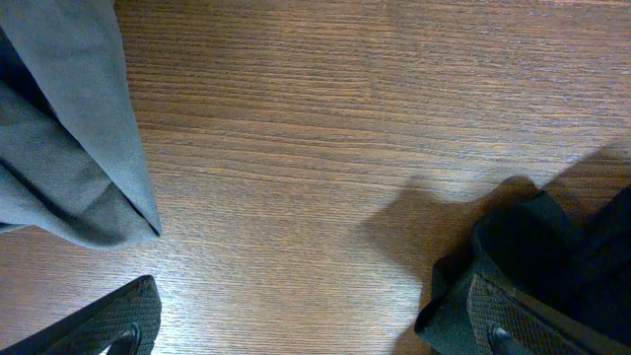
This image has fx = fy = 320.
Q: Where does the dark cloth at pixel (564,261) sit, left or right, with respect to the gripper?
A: Right
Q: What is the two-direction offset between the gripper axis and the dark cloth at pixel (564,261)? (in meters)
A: 0.150 m right, then 0.057 m down
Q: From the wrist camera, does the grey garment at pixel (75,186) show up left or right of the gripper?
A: Left
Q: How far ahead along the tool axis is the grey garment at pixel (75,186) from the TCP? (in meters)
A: Roughly 0.043 m
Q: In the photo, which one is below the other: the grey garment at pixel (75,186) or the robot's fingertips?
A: The robot's fingertips
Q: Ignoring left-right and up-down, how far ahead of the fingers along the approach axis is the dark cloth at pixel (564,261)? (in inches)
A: Roughly 3.1 in
